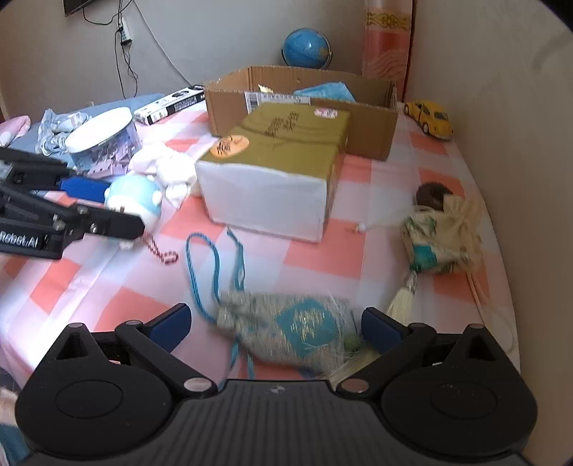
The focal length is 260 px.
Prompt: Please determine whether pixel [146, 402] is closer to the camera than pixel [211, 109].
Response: Yes

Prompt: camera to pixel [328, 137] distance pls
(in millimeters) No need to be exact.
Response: Somewhere near 190 mm.

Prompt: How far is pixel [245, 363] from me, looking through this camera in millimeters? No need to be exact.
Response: It's 142 mm away.

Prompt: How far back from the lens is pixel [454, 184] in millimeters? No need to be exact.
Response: It's about 248 mm away.

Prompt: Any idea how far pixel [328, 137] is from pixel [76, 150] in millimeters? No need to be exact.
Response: Just about 283 mm.

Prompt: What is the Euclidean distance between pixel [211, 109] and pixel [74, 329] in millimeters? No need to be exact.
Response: It comes to 300 mm.

